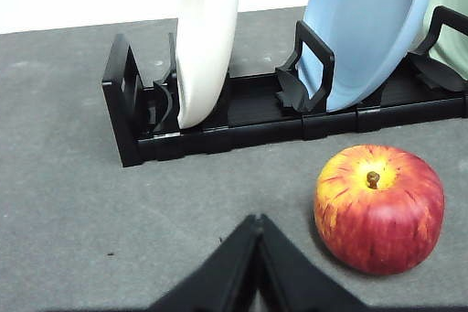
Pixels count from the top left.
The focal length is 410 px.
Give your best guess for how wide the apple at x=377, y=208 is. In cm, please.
7.0 centimeters

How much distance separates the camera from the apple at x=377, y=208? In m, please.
0.219 meters

